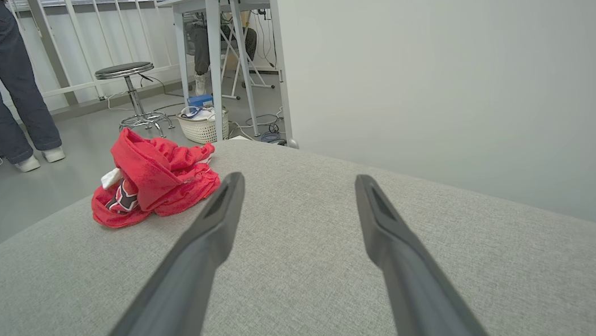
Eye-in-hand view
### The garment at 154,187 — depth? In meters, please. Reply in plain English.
In camera coordinates, the garment at 154,187 has a depth of 0.313m.

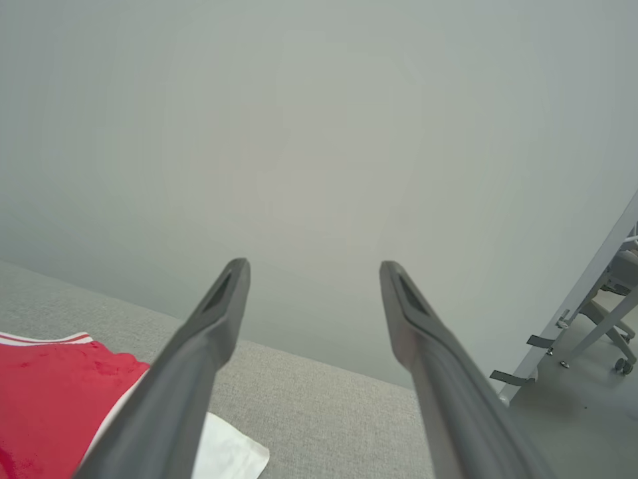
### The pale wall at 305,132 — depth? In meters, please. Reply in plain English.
In camera coordinates, the pale wall at 305,132 has a depth of 0.491m.

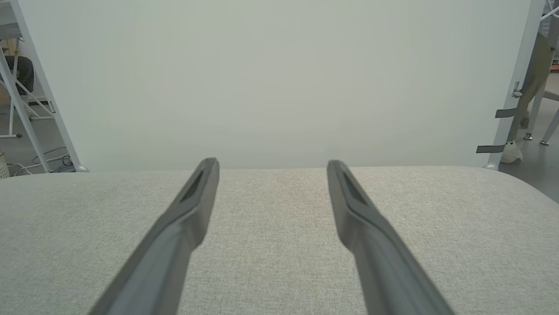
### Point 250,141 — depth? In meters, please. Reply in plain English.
In camera coordinates, point 250,141 has a depth of 0.732m.

